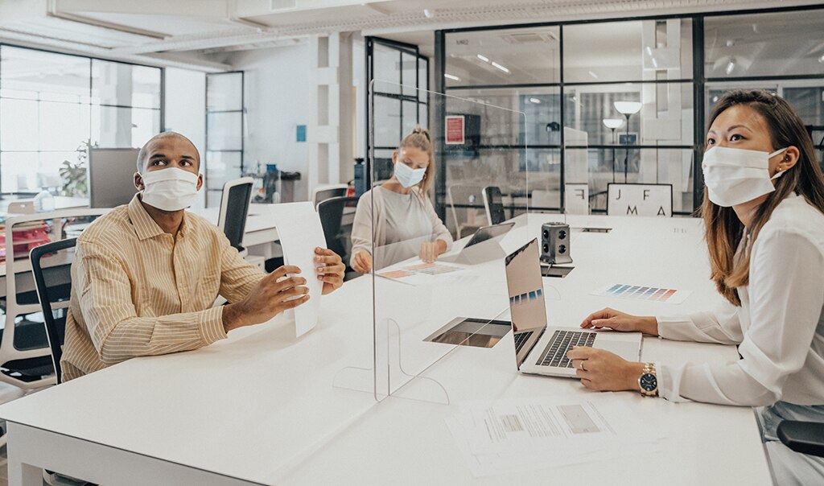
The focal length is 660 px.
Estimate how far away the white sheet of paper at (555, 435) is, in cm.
112.7
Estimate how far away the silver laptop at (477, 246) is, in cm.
177.0
